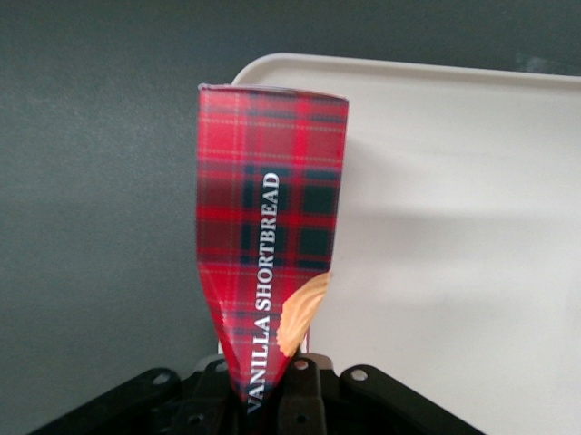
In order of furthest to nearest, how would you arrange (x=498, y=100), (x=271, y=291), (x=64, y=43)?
(x=498, y=100) → (x=64, y=43) → (x=271, y=291)

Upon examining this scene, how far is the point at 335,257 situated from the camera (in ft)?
0.758

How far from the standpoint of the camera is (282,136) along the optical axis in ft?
0.335

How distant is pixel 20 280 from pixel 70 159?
0.083 meters

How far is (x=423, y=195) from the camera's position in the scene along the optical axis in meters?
0.231

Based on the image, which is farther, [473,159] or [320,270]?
[473,159]

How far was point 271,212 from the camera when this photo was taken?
0.105 m

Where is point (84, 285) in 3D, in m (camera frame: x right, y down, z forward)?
(-0.133, 0.041, 0.223)

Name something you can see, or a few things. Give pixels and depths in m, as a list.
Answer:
- red cookie box (270, 227): 0.105 m
- tray (472, 227): 0.237 m

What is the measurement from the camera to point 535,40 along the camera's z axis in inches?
8.98

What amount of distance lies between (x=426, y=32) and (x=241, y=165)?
0.186 metres

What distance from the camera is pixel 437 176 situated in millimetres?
230

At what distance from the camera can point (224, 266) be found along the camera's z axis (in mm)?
107

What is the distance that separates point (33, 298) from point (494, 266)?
30.4cm

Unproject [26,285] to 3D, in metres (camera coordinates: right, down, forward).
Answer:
(-0.168, 0.040, 0.220)

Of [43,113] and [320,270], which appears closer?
[320,270]

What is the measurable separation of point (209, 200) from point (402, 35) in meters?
0.187

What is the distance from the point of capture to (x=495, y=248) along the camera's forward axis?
0.240 m
